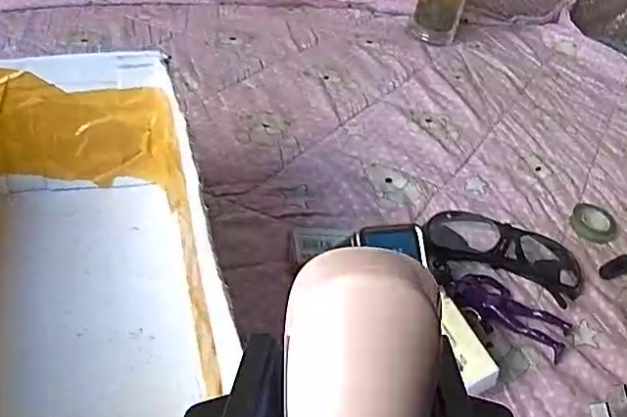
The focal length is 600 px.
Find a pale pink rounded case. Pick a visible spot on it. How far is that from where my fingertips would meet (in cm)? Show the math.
Where the fingertips would meet: pixel (345, 353), depth ~ 13.1 cm
Pale pink rounded case: pixel (360, 395), depth ~ 9.0 cm
Ahead = object depth - fingertip depth = 9.0 - 13.1 = -4.1 cm
Right of the fingertips ~ 0.2 cm
Down from the fingertips ~ -0.4 cm
Distance = sqrt(ahead**2 + right**2 + down**2) = sqrt((-4.1)**2 + 0.2**2 + (-0.4)**2) = 4.1 cm
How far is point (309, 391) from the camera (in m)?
0.09
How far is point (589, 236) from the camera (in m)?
0.54
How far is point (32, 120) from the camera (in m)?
0.40
